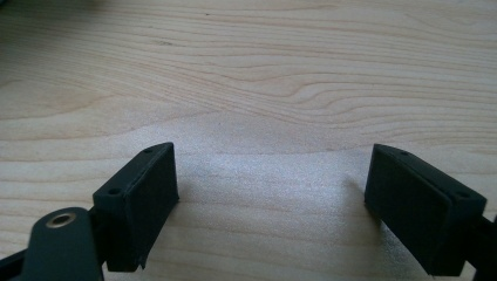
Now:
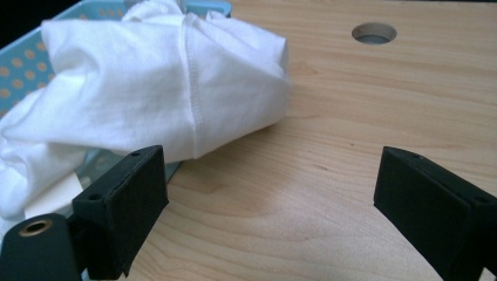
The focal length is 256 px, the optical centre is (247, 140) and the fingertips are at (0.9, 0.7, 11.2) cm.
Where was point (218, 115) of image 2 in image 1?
out of view
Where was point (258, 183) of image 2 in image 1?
[69, 71]
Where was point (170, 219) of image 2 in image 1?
out of view
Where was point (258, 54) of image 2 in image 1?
out of view
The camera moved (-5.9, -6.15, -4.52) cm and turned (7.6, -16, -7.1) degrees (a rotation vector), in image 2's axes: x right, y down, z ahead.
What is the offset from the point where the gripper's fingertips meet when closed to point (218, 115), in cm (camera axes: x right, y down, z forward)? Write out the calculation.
Same point in image 1: out of view, so can't triangulate
Depth ≈ 15.7 cm
Right of the camera = (x - centre x) · depth / focal length = (218 - 247) · 15.7 / 256 = -1.8 cm
Down from the camera = (y - centre y) · depth / focal length = (115 - 140) · 15.7 / 256 = -1.5 cm
Offset = (right, down, depth) - fingertips = (-1.8, -1.5, 15.7) - (0.9, 0.7, 11.2) = (-2.7, -2.2, 4.5) cm
Between the fingers? no
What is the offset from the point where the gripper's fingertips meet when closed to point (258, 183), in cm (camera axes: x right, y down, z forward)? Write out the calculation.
Same point in image 1: (69, 71)
Lens distortion: small
Without the rotation = (69, 71) rotated by (-7.6, 16, 7.1) degrees = (169, 99)
Shift in x = 169 - 258 = -89 px
Pixels from centre = 169 - 247 = -78 px
Depth = (focal length · move right - pixels from centre · move ahead) / shift = (256 · (-5.9) - (-78) · (-4.52)) / (-89) = (-1510.4 - 352.56) / (-89) = -1862.96 / (-89) = 20.9 cm
Right of the camera = (x - centre x) · depth / focal length = (258 - 247) · 20.9 / 256 = 0.9 cm
Down from the camera = (y - centre y) · depth / focal length = (183 - 140) · 20.9 / 256 = 3.5 cm
Offset = (right, down, depth) - fingertips = (0.9, 3.5, 20.9) - (0.9, 0.7, 11.2) = (0.0, 2.8, 9.7) cm
Between the fingers? no
